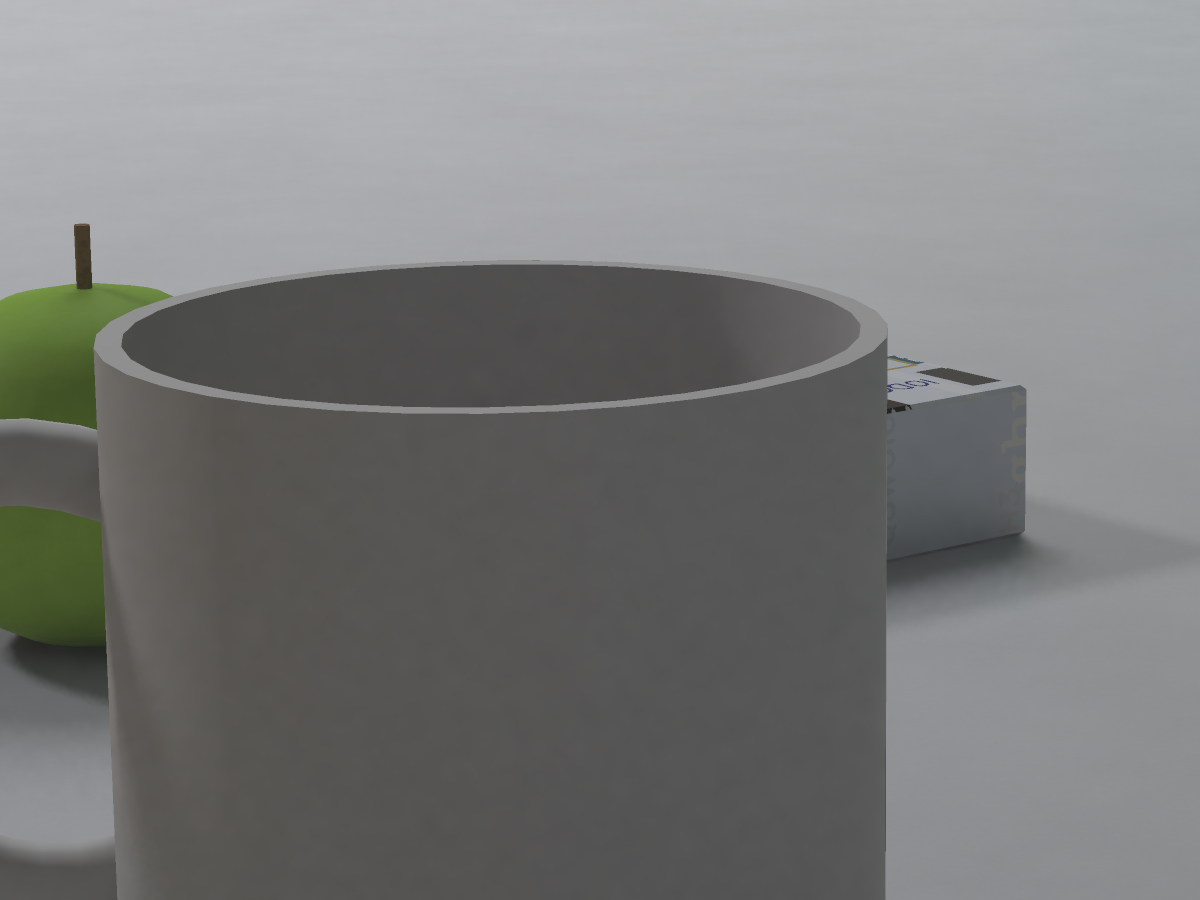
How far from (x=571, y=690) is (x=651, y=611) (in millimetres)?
12

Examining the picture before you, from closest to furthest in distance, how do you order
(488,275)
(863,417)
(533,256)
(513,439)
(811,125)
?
(513,439) → (863,417) → (488,275) → (533,256) → (811,125)

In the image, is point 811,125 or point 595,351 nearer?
point 595,351

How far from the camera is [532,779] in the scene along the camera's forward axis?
15.72 inches

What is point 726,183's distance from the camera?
107.6cm

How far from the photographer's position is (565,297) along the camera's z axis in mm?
474

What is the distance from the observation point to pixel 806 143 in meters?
1.15

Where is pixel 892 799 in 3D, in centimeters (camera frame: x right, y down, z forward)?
(4.1, 4.9, 53.9)

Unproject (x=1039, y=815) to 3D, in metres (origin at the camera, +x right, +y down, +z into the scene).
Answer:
(0.060, 0.050, 0.531)

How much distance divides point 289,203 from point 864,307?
2.041ft

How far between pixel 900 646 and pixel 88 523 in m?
0.13

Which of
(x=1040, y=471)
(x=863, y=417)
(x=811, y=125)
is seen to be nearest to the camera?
(x=863, y=417)

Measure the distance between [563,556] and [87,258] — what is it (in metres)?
0.23

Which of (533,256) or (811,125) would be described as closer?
(533,256)

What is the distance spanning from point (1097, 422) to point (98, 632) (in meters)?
0.25

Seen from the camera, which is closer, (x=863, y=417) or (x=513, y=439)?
(x=513, y=439)

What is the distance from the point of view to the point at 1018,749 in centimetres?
56.1

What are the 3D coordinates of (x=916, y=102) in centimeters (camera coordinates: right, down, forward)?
(10.1, -11.0, 123.2)

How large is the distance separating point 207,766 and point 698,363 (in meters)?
0.09

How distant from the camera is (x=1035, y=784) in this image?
545mm

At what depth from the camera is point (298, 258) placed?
0.97 metres

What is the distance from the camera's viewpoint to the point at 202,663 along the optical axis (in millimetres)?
409

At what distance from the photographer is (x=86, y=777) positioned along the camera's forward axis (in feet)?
1.82
